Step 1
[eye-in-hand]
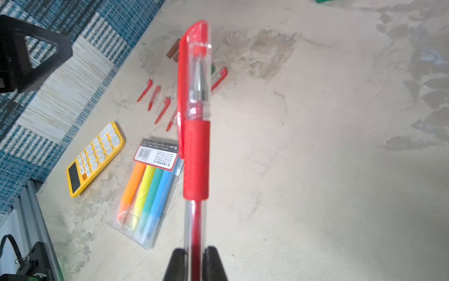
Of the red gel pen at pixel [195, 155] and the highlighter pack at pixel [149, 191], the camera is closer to the red gel pen.
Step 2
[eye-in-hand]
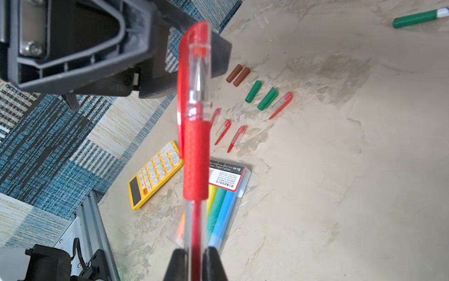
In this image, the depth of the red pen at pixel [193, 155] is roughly 9 centimeters.
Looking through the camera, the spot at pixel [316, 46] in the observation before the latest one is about 32 centimeters away.
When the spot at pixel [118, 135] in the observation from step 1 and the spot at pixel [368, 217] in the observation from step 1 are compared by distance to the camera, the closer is the spot at pixel [368, 217] in the observation from step 1.
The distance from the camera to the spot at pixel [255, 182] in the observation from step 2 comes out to 35 centimeters.
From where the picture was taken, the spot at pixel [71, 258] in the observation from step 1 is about 37 centimeters away.
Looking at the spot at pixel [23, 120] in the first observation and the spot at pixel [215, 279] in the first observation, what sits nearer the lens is the spot at pixel [215, 279] in the first observation.
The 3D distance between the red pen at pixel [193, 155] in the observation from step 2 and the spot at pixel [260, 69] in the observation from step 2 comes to 42 centimeters.
